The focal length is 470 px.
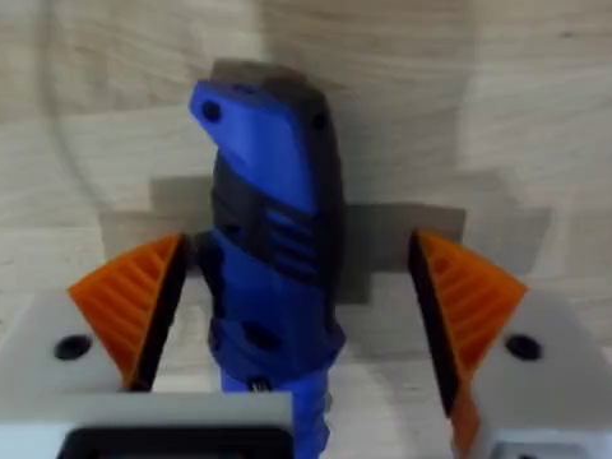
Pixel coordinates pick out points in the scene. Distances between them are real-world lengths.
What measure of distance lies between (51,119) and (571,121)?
0.20m

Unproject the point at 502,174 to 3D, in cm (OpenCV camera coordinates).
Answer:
(7.9, -2.2, 19.1)

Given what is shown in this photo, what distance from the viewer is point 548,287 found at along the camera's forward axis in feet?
0.72

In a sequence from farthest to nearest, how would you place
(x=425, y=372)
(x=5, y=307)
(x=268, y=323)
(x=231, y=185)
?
1. (x=425, y=372)
2. (x=5, y=307)
3. (x=268, y=323)
4. (x=231, y=185)

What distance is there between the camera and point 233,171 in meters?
0.15

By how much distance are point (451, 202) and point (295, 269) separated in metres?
0.08

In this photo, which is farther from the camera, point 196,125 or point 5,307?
point 5,307

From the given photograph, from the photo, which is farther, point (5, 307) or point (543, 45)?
point (5, 307)

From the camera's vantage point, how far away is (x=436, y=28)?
0.532 ft

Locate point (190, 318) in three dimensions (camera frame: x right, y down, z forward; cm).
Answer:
(-5.5, 4.2, 22.0)

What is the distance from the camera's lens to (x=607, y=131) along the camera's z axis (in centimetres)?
18.4

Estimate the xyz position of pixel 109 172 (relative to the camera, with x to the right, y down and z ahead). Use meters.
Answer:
(-0.079, -0.023, 0.182)

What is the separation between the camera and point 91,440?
4.25 inches

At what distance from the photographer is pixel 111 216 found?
19.2cm

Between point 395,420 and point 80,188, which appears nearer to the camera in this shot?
point 80,188

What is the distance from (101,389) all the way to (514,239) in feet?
0.56

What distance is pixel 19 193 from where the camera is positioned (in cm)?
18.5

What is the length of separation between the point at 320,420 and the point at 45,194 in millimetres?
152

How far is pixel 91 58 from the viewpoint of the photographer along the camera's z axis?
0.16 m

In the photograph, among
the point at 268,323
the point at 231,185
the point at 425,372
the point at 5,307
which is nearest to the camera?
the point at 231,185

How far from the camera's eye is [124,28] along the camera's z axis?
0.513 feet

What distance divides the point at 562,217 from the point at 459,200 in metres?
0.05

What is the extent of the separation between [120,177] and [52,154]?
0.03 m
